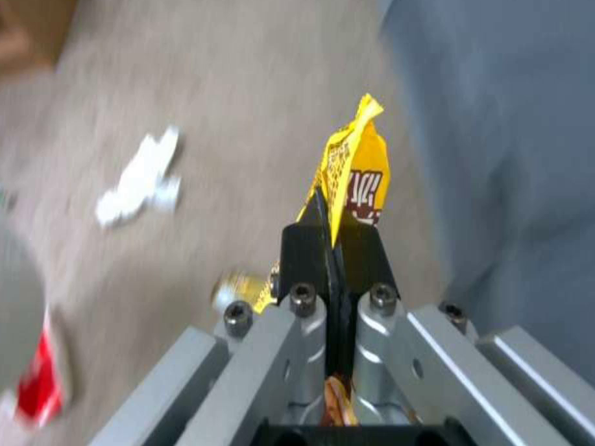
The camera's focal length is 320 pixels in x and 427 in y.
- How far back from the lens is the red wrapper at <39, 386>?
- Roughly 20.2 in from the viewpoint.
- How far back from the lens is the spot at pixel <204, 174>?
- Roughly 24.8 in from the viewpoint.
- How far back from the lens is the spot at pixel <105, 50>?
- Roughly 35.0 in from the viewpoint.
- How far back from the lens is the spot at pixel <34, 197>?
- Roughly 28.0 in from the viewpoint.
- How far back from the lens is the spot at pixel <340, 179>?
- Roughly 4.7 in from the viewpoint.
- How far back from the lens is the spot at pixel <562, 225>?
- Roughly 7.1 in from the viewpoint.
